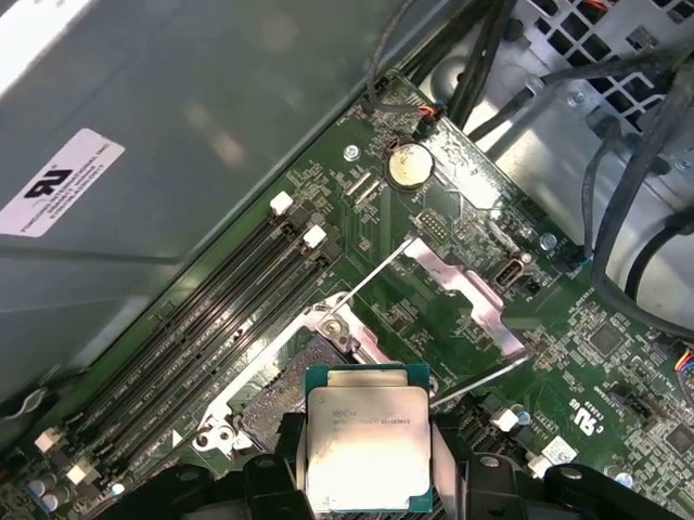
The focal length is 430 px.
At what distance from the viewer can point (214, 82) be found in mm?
109

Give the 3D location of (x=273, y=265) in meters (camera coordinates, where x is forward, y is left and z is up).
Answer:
(0.199, 0.033, 0.000)

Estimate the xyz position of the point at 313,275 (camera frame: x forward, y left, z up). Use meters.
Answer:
(0.197, 0.014, -0.005)

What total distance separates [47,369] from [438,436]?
0.16 m

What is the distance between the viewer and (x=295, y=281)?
0.20 metres

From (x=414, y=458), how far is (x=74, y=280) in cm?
12.6

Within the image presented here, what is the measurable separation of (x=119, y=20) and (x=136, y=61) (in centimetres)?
1.1

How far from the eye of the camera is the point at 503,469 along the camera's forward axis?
106 mm

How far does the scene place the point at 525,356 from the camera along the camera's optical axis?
195 mm

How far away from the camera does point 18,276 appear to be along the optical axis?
0.354ft

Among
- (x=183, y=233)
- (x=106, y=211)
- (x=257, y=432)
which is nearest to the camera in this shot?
(x=106, y=211)

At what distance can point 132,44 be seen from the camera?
0.08 meters

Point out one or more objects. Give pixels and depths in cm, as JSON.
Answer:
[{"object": "cpu", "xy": [367, 433], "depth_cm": 15.1}]

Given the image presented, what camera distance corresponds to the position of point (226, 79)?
11.2 cm

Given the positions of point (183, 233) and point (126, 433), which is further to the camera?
point (126, 433)

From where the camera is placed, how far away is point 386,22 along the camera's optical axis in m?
0.16

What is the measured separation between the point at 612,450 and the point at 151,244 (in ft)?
0.73

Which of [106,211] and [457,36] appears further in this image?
[457,36]
